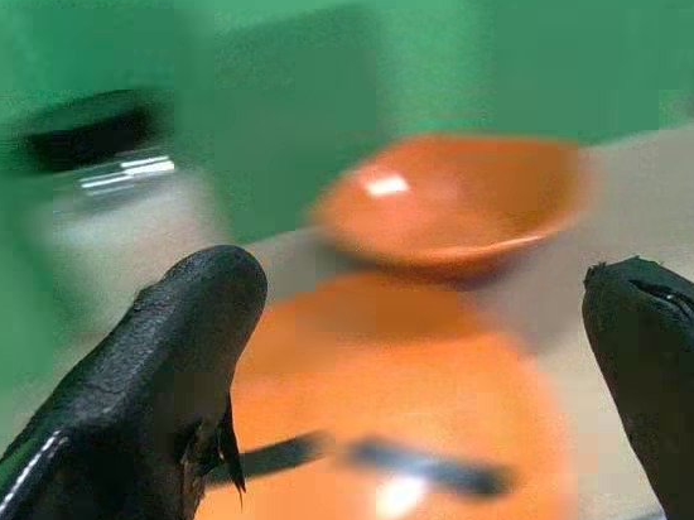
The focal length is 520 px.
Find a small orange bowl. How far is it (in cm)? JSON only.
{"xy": [439, 206], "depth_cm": 45.7}
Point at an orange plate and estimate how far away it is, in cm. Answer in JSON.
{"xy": [449, 389], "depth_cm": 29.3}
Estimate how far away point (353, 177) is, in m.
0.434
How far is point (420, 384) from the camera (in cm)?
30.3
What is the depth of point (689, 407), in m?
0.069
